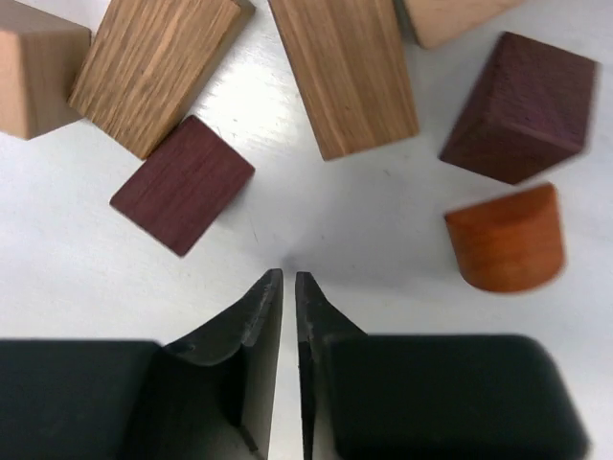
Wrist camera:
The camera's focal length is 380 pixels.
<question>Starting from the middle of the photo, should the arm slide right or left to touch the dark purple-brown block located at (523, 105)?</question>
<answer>right</answer>
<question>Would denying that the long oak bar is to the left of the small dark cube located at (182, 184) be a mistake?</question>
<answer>no</answer>
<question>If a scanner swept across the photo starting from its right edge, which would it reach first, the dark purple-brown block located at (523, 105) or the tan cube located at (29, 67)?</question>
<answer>the dark purple-brown block</answer>
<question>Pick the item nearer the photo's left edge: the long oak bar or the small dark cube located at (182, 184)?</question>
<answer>the small dark cube</answer>
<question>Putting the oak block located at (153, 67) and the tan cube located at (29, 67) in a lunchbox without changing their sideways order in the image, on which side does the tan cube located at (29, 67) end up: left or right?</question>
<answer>left</answer>
